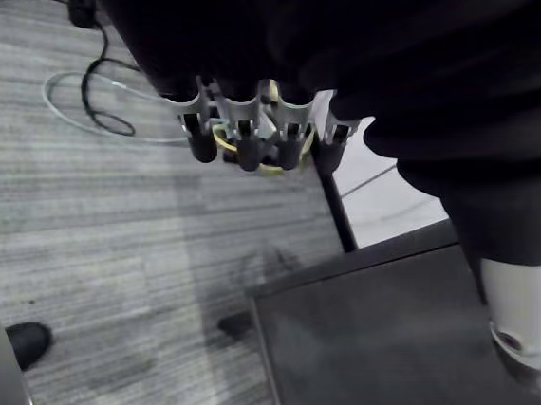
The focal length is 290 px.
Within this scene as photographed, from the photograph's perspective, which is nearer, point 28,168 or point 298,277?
point 298,277

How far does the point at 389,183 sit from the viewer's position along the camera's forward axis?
71.2 cm

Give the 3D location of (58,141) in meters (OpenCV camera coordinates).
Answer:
(-0.426, -0.121, 0.578)

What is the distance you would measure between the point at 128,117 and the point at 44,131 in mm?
169

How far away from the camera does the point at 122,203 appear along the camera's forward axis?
59.7cm

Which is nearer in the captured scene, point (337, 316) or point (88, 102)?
point (337, 316)

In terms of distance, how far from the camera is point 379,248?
214mm

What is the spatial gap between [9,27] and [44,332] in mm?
636

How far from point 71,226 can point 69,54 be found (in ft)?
1.35

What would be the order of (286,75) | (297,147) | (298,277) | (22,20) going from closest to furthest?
(286,75), (297,147), (298,277), (22,20)

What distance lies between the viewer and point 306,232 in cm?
82.4

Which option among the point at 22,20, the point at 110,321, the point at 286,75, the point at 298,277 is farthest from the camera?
the point at 22,20

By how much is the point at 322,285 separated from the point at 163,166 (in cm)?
53.0

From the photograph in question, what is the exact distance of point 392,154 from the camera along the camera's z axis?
61 mm

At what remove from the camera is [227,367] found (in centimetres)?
57.2

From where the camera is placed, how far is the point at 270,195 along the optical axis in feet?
2.65

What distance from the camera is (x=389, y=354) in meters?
0.21

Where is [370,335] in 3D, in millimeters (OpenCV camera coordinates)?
(82, 109, 226)

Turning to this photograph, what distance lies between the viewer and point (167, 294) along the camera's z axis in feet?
1.87

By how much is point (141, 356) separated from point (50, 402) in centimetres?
14.0

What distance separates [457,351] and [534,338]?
0.327 feet

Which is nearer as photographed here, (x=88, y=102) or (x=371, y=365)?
(x=371, y=365)

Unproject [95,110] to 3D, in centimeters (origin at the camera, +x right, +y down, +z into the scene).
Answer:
(-38.7, -20.3, 64.2)
